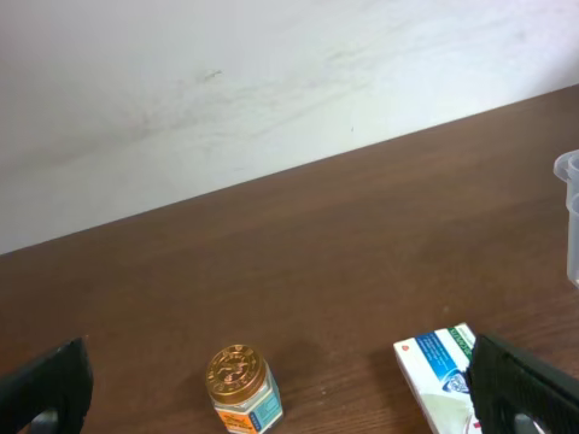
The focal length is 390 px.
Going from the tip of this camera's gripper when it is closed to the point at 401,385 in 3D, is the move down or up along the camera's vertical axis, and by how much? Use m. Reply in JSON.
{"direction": "down", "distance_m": 0.079}

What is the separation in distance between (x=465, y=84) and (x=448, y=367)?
1.625 ft

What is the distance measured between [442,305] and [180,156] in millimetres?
439

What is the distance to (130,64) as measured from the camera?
20.81 inches

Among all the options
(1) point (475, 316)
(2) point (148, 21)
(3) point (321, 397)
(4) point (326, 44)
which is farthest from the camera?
(4) point (326, 44)

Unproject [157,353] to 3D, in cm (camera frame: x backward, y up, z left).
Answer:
(-34.8, -12.3, 11.9)

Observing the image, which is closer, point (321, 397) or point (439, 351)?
point (439, 351)

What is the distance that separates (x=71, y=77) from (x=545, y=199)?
23.48 inches

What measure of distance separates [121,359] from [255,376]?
17.9cm

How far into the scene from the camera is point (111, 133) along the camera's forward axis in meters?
0.57

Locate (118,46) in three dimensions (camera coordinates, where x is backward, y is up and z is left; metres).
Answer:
(-0.516, 0.228, 0.228)

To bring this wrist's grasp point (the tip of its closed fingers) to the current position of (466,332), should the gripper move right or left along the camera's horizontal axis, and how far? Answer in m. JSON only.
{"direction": "right", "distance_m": 0.118}

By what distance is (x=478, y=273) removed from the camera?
13.13 inches

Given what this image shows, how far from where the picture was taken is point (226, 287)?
0.41m

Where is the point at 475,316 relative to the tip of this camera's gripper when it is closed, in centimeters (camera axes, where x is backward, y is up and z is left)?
(-20.1, -4.1, -14.3)

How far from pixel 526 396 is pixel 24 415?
9.4cm

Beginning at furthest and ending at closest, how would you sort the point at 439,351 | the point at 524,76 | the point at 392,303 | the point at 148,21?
the point at 524,76
the point at 148,21
the point at 392,303
the point at 439,351

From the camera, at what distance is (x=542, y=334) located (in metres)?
0.27

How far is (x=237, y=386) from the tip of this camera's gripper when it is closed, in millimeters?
159

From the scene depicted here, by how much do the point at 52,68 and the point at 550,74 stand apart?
0.73 metres

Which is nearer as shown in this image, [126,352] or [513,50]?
[126,352]

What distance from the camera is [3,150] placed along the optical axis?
562mm

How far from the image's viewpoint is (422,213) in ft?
1.41

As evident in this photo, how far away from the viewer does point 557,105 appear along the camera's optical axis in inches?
22.57

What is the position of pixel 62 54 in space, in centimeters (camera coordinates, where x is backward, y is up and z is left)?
(-51.2, 21.6, 30.2)

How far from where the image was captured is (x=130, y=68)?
53.0cm

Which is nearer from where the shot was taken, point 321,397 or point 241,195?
point 321,397
